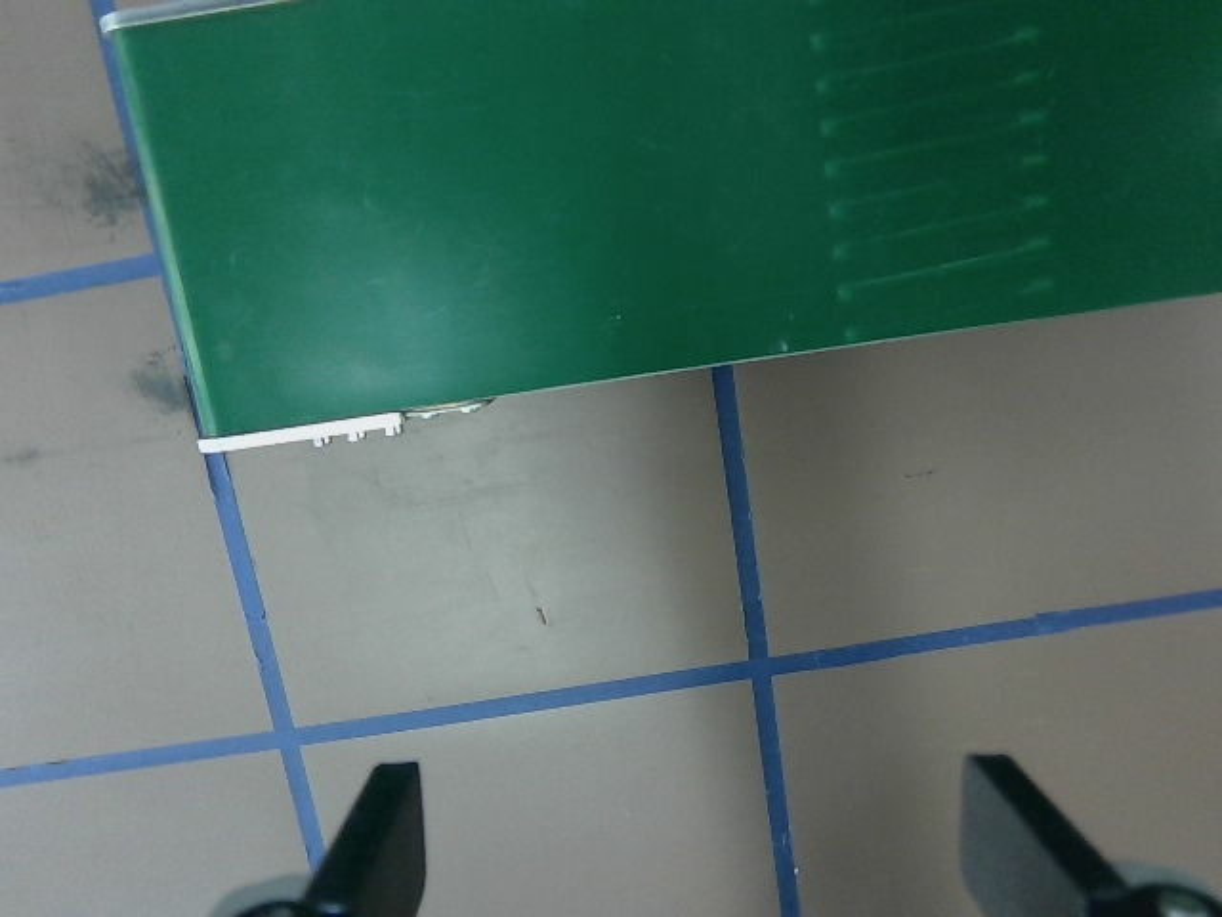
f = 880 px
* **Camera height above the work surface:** 409 mm.
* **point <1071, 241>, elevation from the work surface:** 74 mm.
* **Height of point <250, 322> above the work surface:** 71 mm.
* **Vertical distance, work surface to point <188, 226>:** 71 mm.
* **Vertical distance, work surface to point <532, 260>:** 71 mm.
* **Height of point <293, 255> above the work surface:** 70 mm.
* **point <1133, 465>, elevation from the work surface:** 0 mm.
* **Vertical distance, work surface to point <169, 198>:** 71 mm.
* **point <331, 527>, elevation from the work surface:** 0 mm.
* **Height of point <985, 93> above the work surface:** 71 mm.
